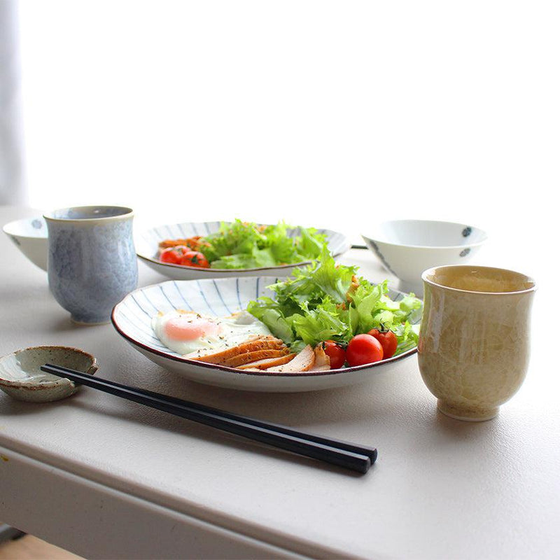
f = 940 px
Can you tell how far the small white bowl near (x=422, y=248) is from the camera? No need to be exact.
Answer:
Roughly 0.79 metres.
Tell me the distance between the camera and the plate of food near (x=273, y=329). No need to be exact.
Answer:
That's 0.68 metres.
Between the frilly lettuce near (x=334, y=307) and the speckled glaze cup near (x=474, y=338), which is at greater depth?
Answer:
Probably the frilly lettuce.
